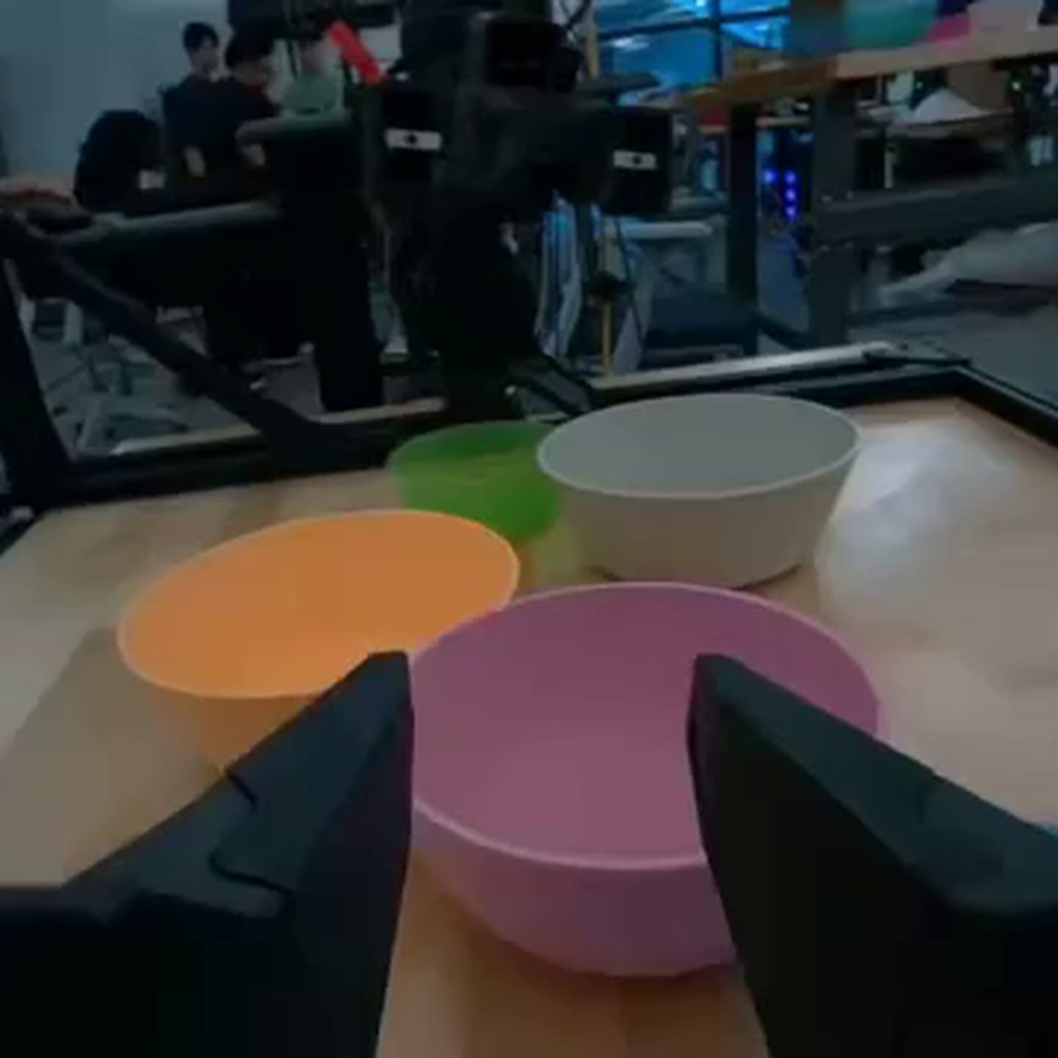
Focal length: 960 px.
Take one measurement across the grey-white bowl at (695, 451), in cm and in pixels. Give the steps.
Physical size ~ 13.6 cm
Edge pixels: (559, 490), (839, 490)
Size in the image = 839 - 559 = 280 px
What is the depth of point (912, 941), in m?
0.06
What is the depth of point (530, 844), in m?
0.32
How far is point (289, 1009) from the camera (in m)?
0.06
